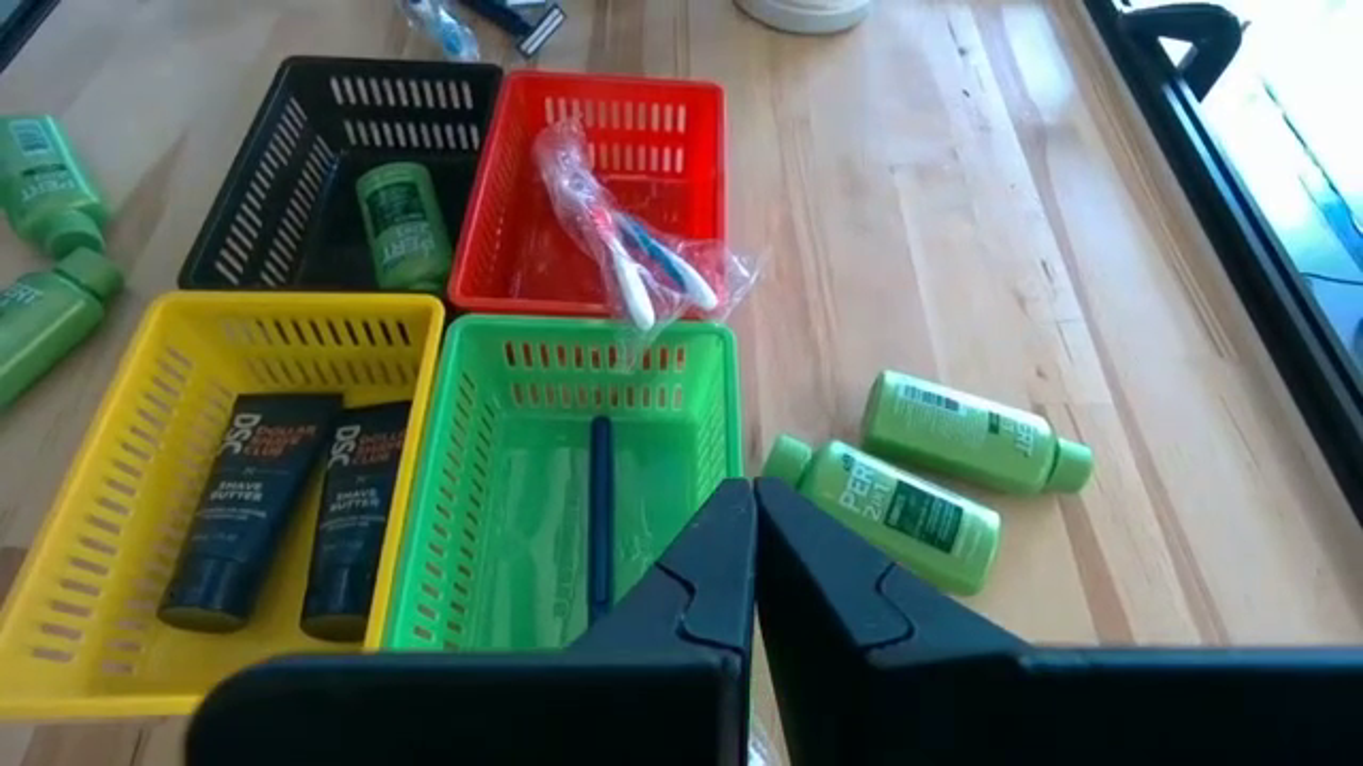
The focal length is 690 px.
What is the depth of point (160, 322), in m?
0.266
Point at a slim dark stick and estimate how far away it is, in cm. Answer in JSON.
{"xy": [603, 443], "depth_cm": 30.3}
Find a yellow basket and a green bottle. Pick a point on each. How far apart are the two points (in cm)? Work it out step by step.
Yellow basket: at (96, 660), depth ≈ 23.0 cm
Green bottle: at (921, 522), depth ≈ 27.6 cm
Gap in the image plane ≈ 29.5 cm
Depth gap = 27.6 - 23.0 = 4.6 cm
Total distance = sqrt(gap in the image plane^2 + depth gap^2) = sqrt(29.5^2 + 4.6^2) = 29.9 cm
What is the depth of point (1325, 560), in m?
0.304
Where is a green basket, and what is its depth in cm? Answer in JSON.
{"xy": [542, 373], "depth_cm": 29.6}
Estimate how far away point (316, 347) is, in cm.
29.2
